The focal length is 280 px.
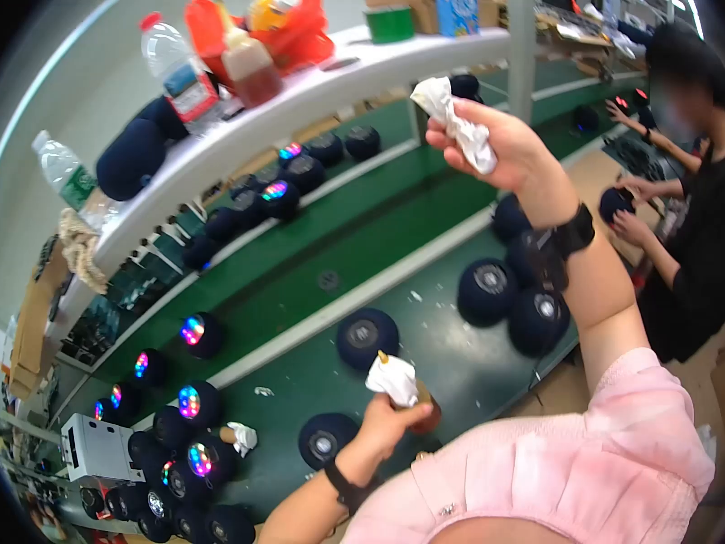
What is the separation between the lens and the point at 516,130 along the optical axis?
0.650ft

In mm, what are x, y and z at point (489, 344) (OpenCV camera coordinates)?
(282, 162, 559)

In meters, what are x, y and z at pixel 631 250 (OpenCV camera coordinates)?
(0.731, -0.063, 0.489)

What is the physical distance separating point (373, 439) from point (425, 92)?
0.39 metres

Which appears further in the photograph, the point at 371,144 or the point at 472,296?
the point at 371,144

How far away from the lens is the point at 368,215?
95.9 centimetres

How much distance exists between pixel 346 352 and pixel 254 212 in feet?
1.98

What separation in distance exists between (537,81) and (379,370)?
5.108 ft

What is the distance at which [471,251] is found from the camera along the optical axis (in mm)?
704

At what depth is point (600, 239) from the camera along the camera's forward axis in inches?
8.63

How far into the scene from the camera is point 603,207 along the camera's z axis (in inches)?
22.09

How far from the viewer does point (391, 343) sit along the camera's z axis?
0.55m

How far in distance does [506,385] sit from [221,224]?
3.315 ft

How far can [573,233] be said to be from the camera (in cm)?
20.8

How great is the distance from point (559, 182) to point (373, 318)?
434mm

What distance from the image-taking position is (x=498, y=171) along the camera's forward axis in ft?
0.74

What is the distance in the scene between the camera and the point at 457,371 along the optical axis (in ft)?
1.83

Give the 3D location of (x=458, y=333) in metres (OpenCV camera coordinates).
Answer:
(0.219, 0.140, 0.598)

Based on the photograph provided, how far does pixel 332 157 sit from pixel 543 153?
0.90 meters
